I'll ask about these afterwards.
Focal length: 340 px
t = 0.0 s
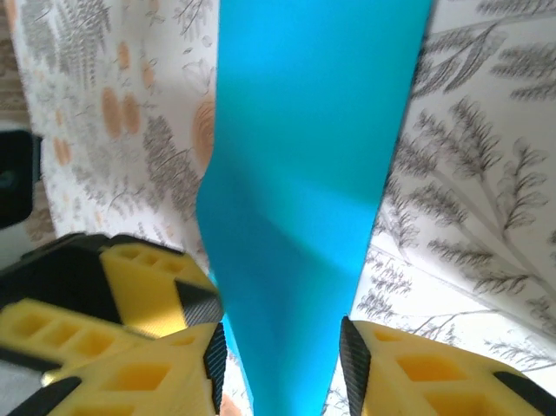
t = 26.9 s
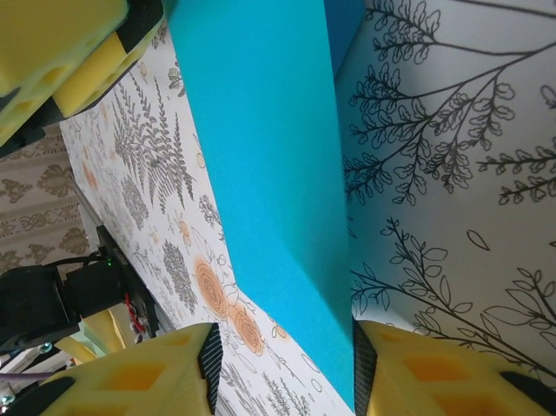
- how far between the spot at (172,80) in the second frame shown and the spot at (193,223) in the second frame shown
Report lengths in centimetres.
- 8.2 centimetres.
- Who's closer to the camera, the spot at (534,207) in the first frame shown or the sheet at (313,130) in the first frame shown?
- The spot at (534,207) in the first frame shown.
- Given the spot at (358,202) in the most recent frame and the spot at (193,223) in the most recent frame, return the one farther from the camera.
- The spot at (193,223) in the most recent frame.
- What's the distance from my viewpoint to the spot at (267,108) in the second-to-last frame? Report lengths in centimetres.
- 14.4 centimetres.
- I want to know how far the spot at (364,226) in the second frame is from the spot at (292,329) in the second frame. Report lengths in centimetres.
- 6.2 centimetres.
